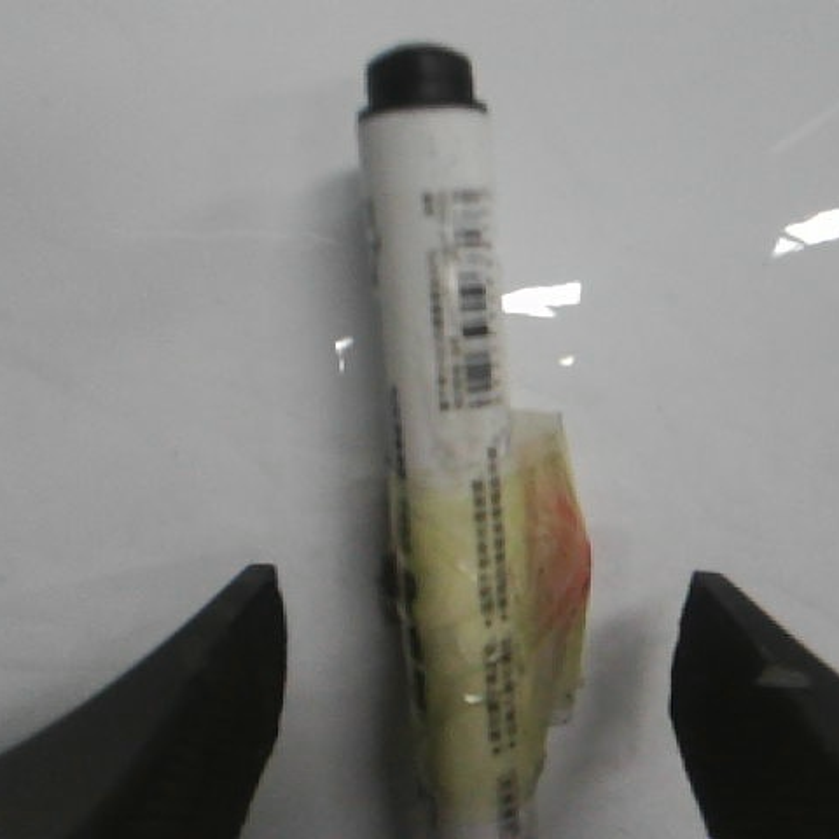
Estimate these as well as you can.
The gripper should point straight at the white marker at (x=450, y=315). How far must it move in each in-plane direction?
0.1 in to the left / 1.7 in up.
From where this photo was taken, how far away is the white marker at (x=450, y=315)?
4.0 in.
